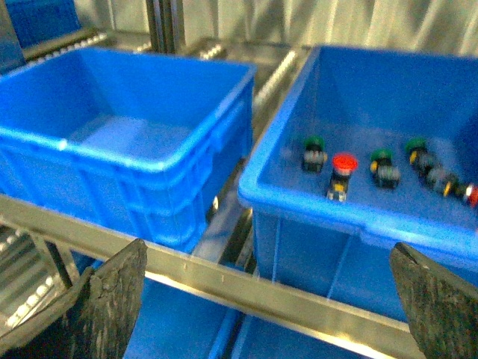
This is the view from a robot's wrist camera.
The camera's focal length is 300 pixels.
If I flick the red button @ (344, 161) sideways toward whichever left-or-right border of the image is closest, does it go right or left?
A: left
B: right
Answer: B
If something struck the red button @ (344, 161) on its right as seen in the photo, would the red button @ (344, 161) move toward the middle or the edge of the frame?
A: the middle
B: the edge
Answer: A
